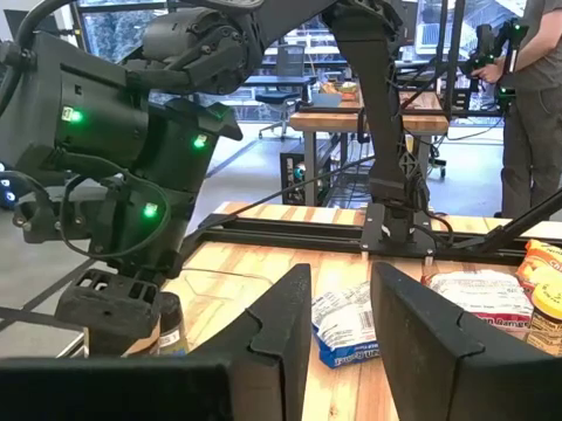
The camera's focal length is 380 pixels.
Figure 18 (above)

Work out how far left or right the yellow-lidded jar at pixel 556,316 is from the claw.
right 22.8cm

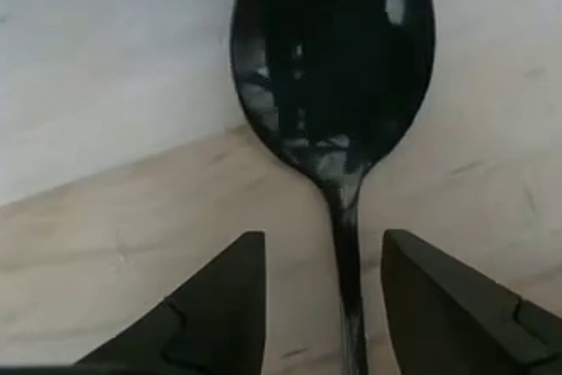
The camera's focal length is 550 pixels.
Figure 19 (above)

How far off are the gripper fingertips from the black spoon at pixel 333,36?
4.3cm

